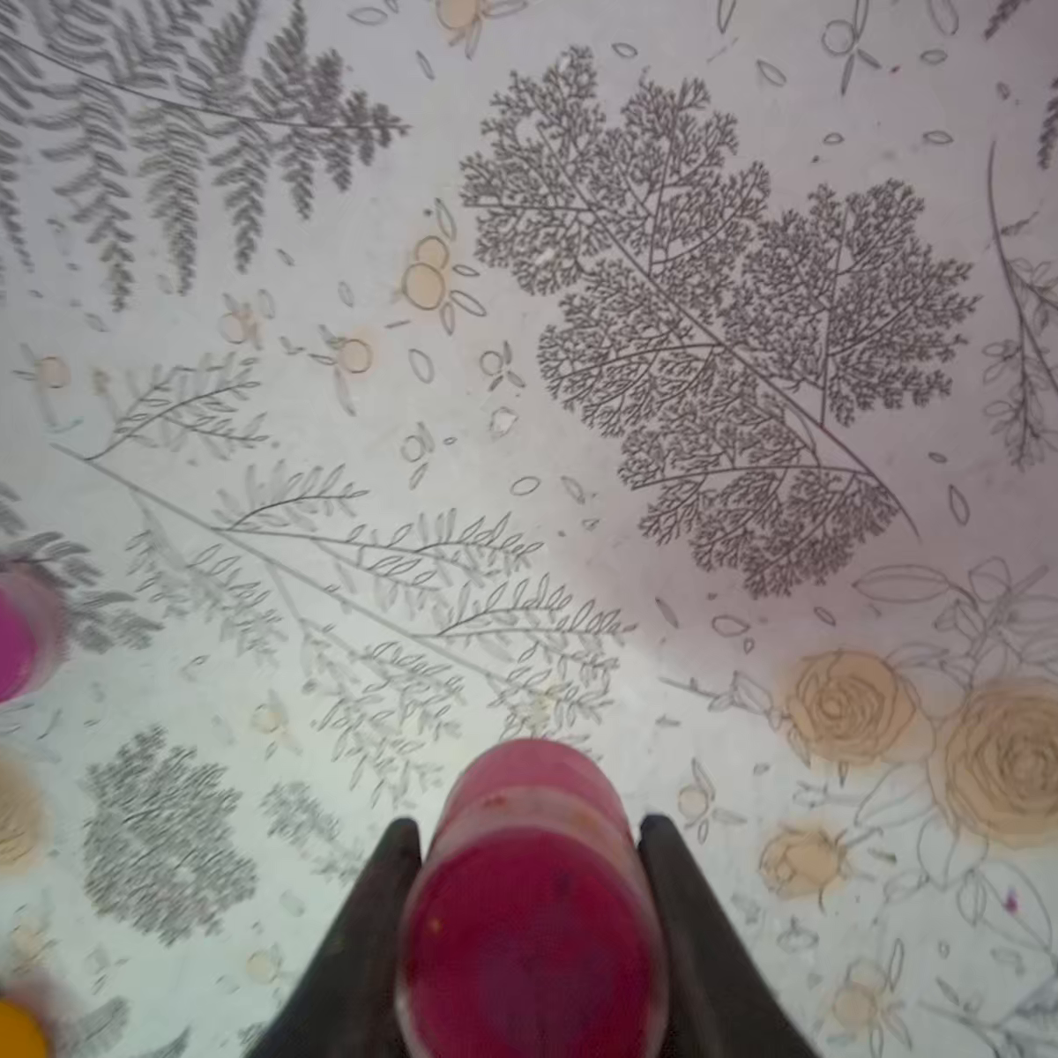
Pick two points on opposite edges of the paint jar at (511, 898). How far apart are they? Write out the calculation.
Physical span: about 2.8 cm
Edge pixels: (408, 898), (651, 898)
Span in pixels = 651 - 408 = 243 px
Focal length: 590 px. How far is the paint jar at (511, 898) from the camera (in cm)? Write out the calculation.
Distance from the camera = focal length * physical span / span in pixels = 590 * 2.8 / 243 = 6.8 cm
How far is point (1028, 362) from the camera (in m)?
0.131
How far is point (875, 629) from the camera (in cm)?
14.1
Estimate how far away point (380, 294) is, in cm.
14.9
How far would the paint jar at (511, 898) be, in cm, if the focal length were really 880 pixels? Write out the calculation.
Distance from the camera = focal length * physical span / span in pixels = 880 * 2.8 / 243 = 10.1 cm
